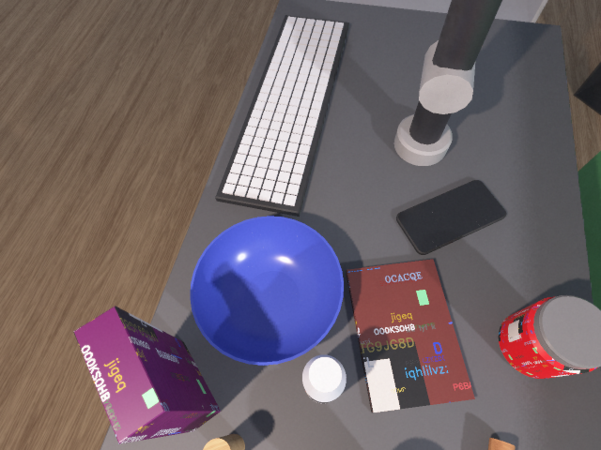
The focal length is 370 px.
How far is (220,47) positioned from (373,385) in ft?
5.77

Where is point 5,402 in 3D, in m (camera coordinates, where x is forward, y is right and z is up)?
(1.111, -0.879, -0.529)

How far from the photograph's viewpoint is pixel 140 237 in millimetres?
1341

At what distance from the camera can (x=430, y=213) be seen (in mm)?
542

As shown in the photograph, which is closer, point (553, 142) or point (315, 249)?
point (315, 249)

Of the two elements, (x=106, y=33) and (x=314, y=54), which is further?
(x=106, y=33)

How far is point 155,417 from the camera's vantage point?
0.902ft

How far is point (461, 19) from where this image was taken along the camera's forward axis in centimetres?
39.1

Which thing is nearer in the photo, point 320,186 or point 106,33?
point 320,186

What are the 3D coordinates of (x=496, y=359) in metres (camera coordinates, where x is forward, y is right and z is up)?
(0.458, 0.240, -0.165)

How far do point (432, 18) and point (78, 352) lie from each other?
1.33 m

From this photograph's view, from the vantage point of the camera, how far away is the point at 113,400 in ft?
0.92

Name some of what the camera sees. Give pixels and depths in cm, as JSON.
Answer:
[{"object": "book", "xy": [407, 337], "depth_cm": 46.4}, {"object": "phone", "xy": [450, 217], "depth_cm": 53.8}, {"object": "box", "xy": [144, 378], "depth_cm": 28.7}, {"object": "bowl", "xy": [267, 291], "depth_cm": 50.3}]

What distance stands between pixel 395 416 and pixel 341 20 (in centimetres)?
71.3

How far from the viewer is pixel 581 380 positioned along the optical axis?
0.45 meters

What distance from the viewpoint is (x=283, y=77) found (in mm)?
663

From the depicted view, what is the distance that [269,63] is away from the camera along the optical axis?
0.69 meters

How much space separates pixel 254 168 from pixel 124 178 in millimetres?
1077
